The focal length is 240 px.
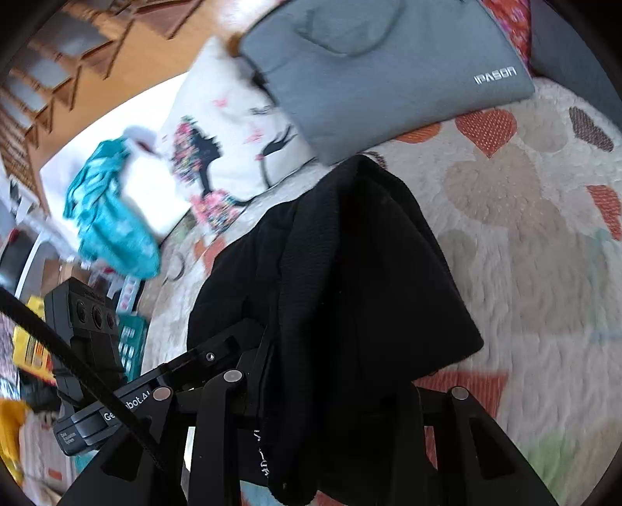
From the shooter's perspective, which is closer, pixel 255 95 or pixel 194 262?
pixel 255 95

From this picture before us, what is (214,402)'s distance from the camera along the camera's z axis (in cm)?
6.4

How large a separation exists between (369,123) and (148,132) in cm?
72.9

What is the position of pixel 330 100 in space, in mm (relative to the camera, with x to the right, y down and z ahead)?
(33, -245, 286)

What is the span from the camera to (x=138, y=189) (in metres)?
0.56

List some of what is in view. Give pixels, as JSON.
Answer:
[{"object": "quilt", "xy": [525, 253]}, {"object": "pants", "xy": [350, 273]}]

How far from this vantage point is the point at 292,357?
9.1 cm

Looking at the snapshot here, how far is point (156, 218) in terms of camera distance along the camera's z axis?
2.038 ft

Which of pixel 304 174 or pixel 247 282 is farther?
pixel 304 174

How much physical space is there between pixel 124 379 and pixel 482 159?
0.40 m

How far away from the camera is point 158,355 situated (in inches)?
18.52

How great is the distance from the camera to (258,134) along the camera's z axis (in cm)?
35.8

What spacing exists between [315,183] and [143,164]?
580 mm

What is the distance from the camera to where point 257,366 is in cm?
8.8

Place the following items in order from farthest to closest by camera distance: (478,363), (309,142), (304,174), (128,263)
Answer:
(128,263) > (304,174) > (309,142) > (478,363)

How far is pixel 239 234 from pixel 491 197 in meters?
0.43

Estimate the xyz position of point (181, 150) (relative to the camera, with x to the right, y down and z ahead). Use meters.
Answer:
(-0.271, -0.255, 0.419)

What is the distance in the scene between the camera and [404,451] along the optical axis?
0.144 feet
